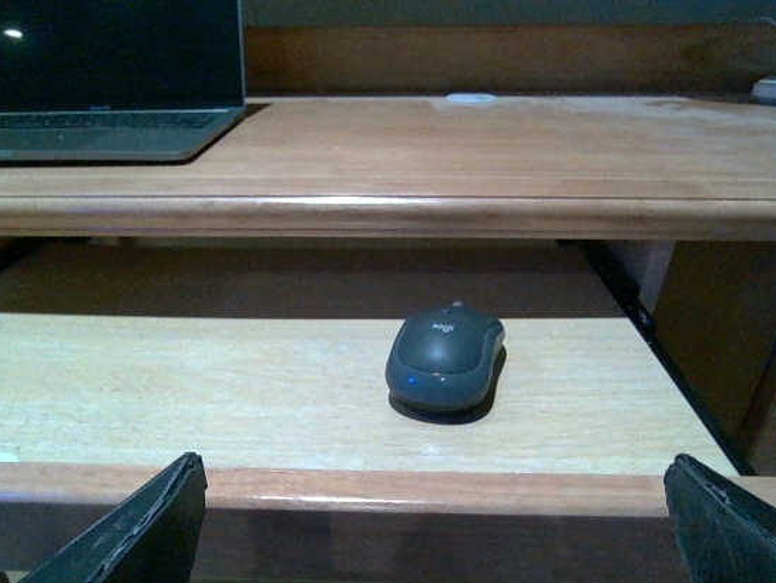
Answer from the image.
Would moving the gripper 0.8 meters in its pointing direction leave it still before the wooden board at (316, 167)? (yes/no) No
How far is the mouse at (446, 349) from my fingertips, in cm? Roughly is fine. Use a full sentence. The gap from the gripper tips to the mouse at (446, 349) is around 18 centimeters.
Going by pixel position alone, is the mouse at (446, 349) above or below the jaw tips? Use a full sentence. In the shot, the mouse at (446, 349) is above the jaw tips.
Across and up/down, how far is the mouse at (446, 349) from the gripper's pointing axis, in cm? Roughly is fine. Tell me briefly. It's 2 centimeters right and 7 centimeters down.
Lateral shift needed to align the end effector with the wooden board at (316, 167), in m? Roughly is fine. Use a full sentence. The horizontal offset in the image from the tool tip to the wooden board at (316, 167) is 0.06 meters left.
